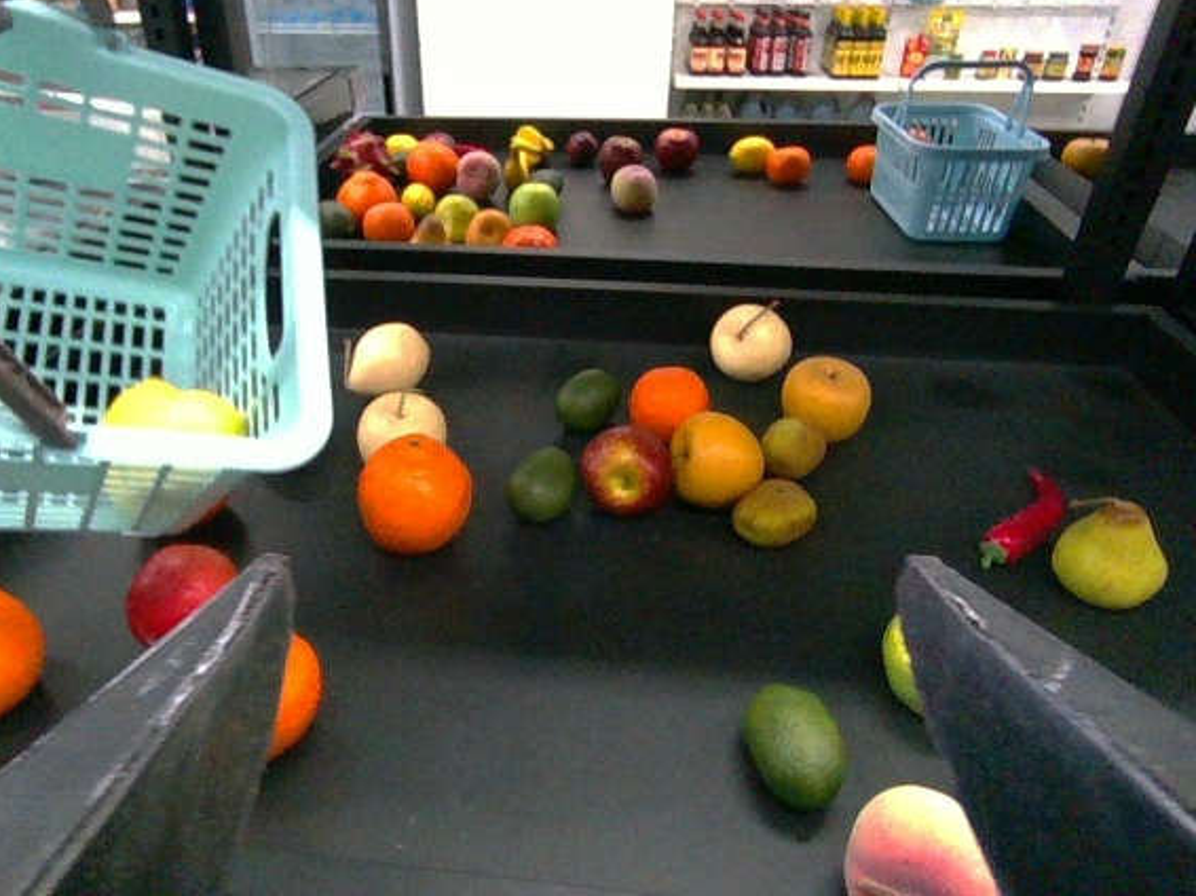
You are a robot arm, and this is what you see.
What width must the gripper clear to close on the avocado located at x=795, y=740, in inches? 2
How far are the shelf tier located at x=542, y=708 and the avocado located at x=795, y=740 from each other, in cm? 17
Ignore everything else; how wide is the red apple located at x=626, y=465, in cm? 8
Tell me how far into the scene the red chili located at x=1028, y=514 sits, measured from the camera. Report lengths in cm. 73
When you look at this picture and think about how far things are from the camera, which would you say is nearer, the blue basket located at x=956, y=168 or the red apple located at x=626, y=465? red apple
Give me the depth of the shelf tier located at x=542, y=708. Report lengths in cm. 58
